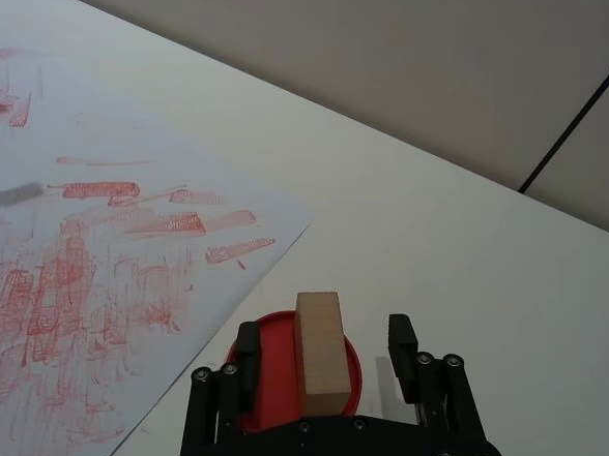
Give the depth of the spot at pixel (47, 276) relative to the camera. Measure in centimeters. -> 22.8 centimeters
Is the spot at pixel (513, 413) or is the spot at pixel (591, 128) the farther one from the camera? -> the spot at pixel (591, 128)
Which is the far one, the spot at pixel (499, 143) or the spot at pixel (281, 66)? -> the spot at pixel (281, 66)
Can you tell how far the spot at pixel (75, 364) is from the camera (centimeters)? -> 20.4 centimeters
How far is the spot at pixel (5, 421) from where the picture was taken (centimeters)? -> 18.8 centimeters
